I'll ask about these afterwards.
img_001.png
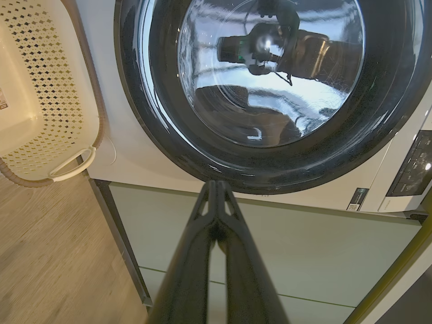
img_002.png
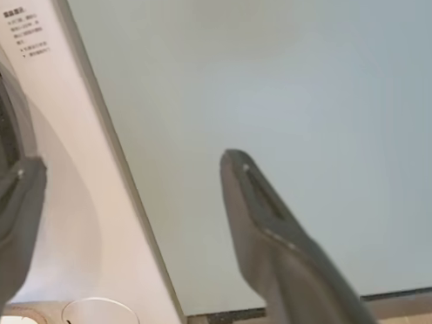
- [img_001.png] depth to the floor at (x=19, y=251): 45 cm.
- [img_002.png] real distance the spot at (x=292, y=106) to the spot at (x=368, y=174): 11 cm.
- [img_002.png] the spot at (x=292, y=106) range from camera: 40 cm.
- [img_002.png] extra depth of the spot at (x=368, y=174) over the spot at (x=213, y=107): 6 cm.
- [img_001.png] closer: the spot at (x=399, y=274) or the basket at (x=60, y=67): The basket at (x=60, y=67).
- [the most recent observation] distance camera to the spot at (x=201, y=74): 38 cm.
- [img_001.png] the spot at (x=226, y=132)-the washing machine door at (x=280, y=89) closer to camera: The washing machine door at (x=280, y=89).
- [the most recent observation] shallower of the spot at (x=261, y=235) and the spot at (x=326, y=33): The spot at (x=261, y=235).
